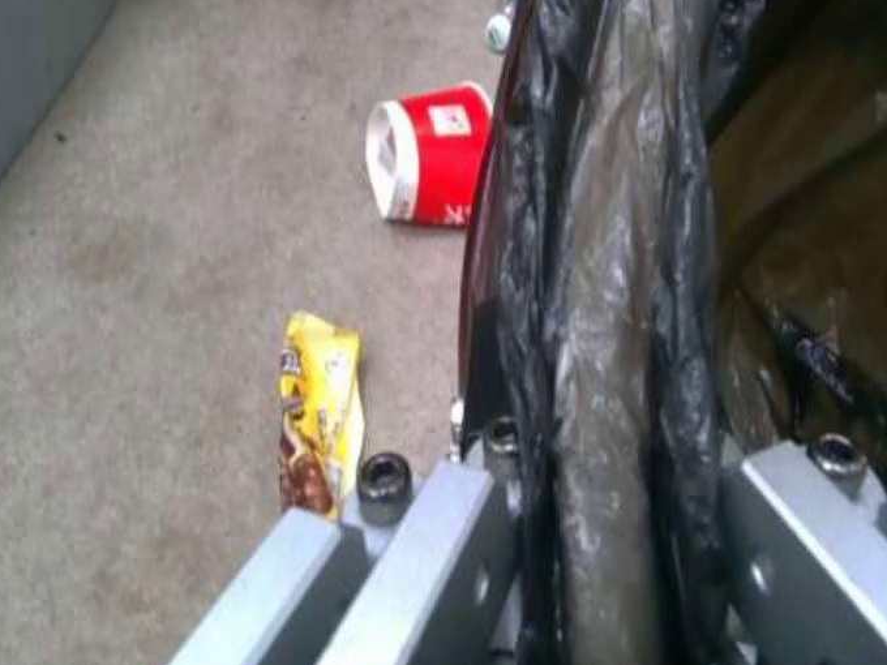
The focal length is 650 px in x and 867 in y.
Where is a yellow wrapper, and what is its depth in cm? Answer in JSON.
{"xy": [324, 416], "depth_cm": 50.4}
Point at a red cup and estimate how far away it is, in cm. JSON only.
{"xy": [423, 140], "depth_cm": 60.5}
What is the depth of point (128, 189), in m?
0.659
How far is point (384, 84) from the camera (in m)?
0.810
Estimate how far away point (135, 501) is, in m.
0.474
